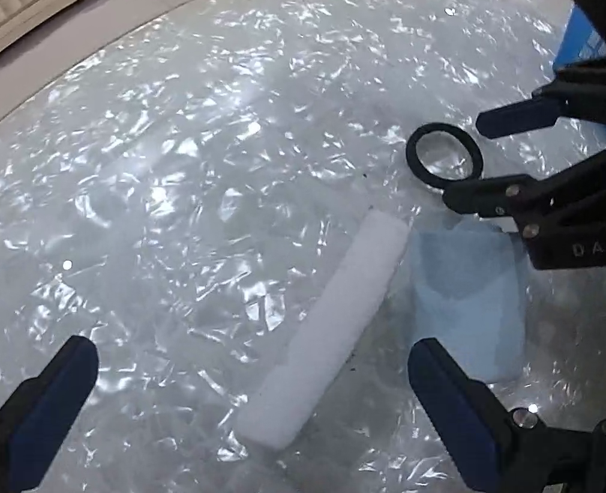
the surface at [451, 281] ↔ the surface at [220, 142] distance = 0.146m
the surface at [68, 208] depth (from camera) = 0.184m
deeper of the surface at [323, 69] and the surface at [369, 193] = the surface at [323, 69]
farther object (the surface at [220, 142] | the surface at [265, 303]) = the surface at [220, 142]
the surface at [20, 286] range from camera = 0.165m
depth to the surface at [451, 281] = 0.156m
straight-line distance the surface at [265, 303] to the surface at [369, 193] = 0.080m
